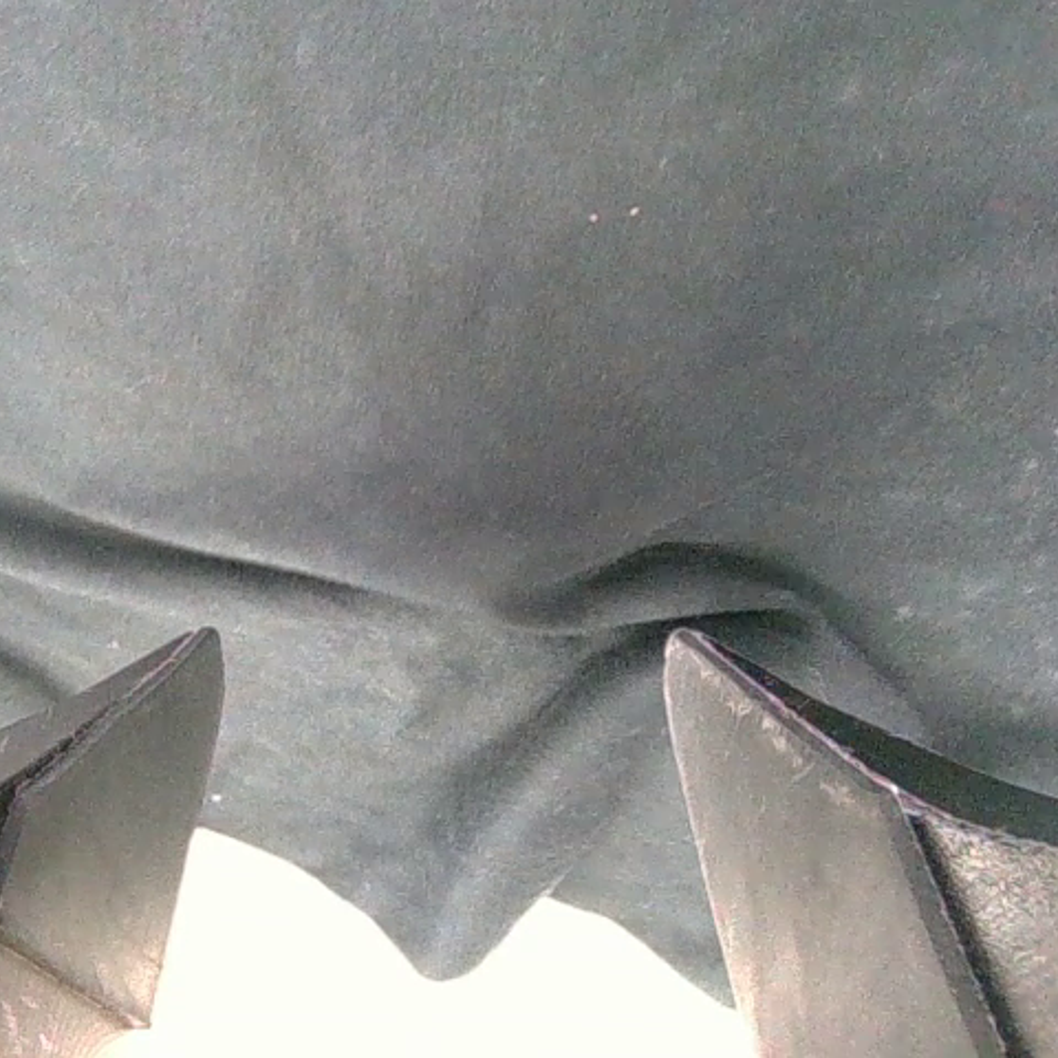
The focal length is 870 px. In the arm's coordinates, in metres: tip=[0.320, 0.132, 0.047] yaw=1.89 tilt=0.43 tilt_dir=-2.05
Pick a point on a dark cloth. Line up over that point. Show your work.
Dark cloth: pixel (444, 351)
Where the gripper would land: (499, 533)
Offset right in the picture ~ -0.011 m
Offset up in the picture ~ 0.040 m
Picture right, in the arm's axes = (cos(yaw), sin(yaw)) = (cos(1.89), sin(1.89)) = (-0.314, 0.949)
Picture up, in the arm's axes = (-sin(yaw), cos(yaw)) = (-0.949, -0.314)
Move = offset right * picture right + offset up * picture up = -0.011 * (-0.314, 0.949) + 0.040 * (-0.949, -0.314) = (-0.035, -0.023) m
Target = tip + move = (0.320, 0.132) + (-0.035, -0.023) = (0.285, 0.109) m
Length of the move = sqrt((-0.035)**2 + (-0.023)**2) = 0.042 m
Already lined up (within 0.02 m)? 0.042 >= 0.02, so no
